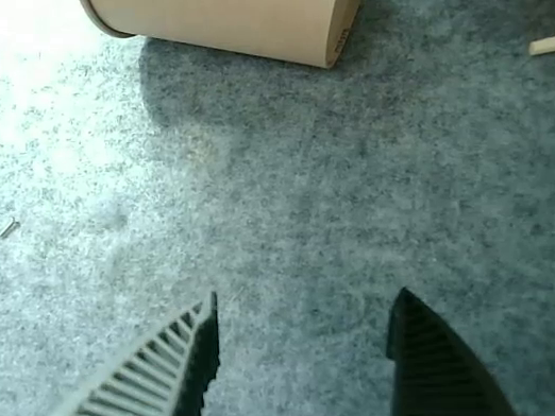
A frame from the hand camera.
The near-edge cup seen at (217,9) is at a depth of 0.15 metres.
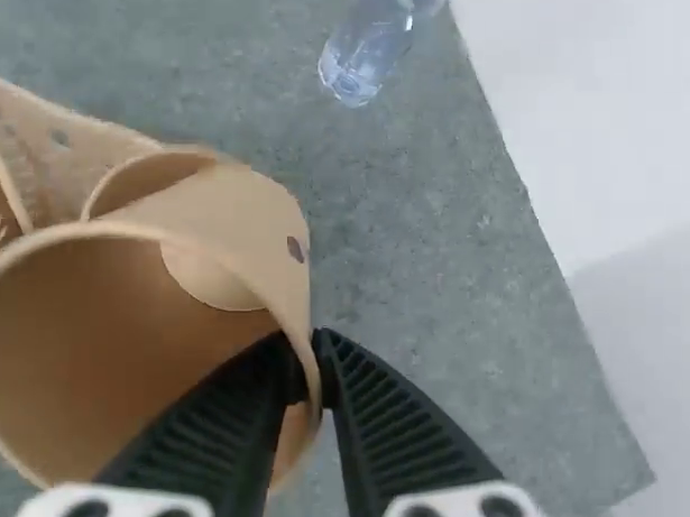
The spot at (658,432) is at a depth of 0.48 metres.
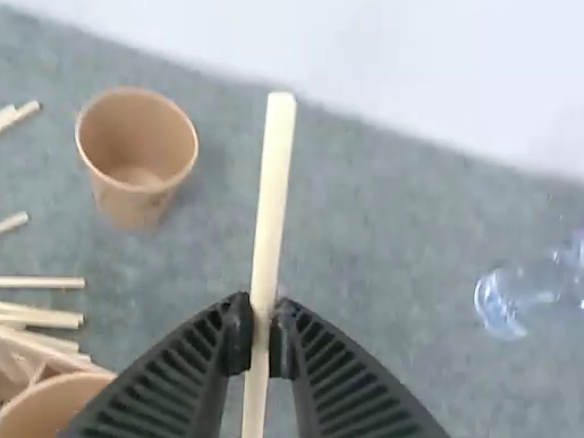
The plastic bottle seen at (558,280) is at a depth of 0.40 metres.
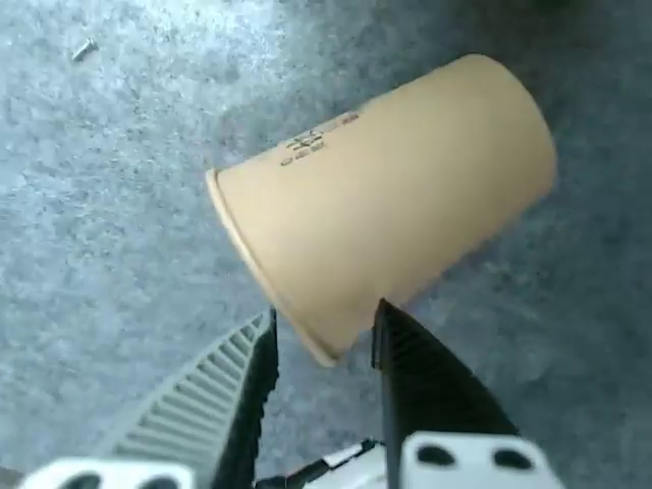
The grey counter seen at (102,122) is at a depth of 0.18 metres.
